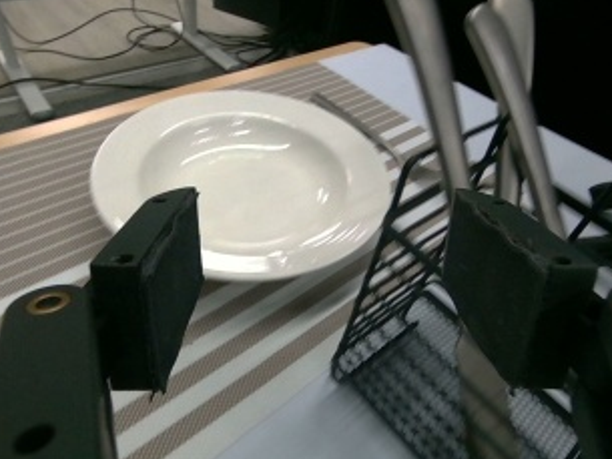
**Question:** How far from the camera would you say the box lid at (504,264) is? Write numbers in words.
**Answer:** Can't see any box lid.

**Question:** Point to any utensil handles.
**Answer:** (434,97)

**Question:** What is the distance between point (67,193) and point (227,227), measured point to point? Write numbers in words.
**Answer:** Thirteen centimetres.

